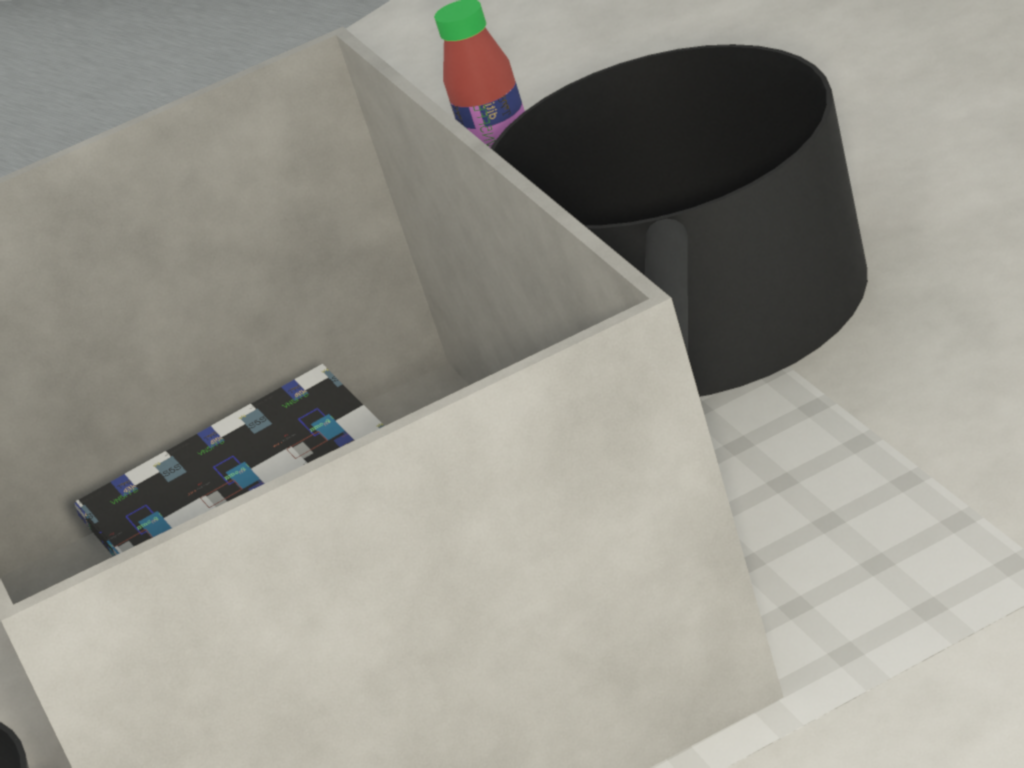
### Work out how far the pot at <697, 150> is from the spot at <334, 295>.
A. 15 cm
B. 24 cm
B

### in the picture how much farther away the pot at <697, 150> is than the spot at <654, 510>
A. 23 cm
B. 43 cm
B

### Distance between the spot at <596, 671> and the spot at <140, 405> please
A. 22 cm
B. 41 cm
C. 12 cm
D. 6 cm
B

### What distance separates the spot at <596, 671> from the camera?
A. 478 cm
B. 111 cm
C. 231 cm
B

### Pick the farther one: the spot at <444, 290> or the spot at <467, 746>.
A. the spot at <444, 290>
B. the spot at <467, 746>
A

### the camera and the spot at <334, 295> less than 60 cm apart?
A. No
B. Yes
A

